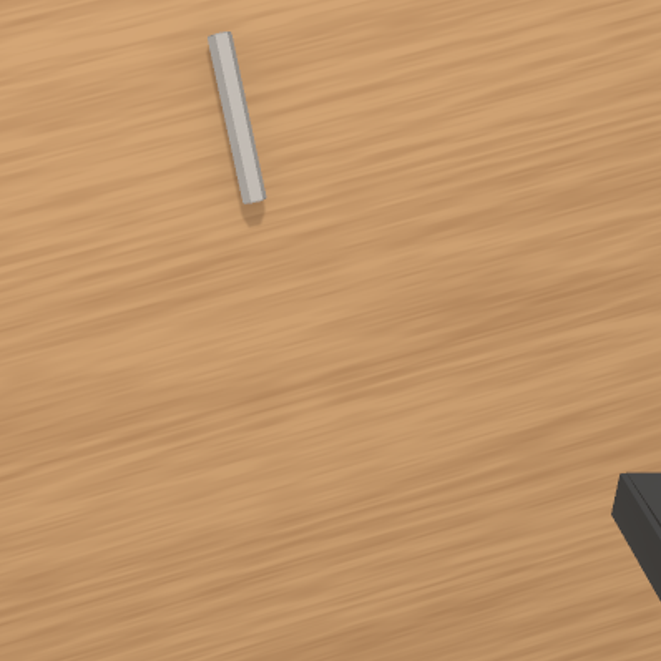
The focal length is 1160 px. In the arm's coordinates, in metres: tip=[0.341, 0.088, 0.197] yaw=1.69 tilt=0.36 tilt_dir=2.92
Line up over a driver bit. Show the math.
Driver bit: pixel (236, 117)
Going straight down, the gripper lands at: (125, 313)
Offset right in the picture ≈ 0.027 m
Offset up in the picture ≈ 0.046 m
Picture right, in the arm's axes = (cos(yaw), sin(yaw)) = (cos(1.69), sin(1.69)) = (-0.119, 0.993)
Picture up, in the arm's axes = (-sin(yaw), cos(yaw)) = (-0.993, -0.119)
Move = offset right × picture right + offset up × picture up = 0.027 × (-0.119, 0.993) + 0.046 × (-0.993, -0.119) = (-0.049, 0.021) m
Goal = tip + move = (0.341, 0.088) + (-0.049, 0.021) = (0.292, 0.109) m
Distance to move = √((-0.049)² + 0.021²) = 0.053 m
Lined up to begin with (within 0.02 m)? 0.053 ≥ 0.02, so no
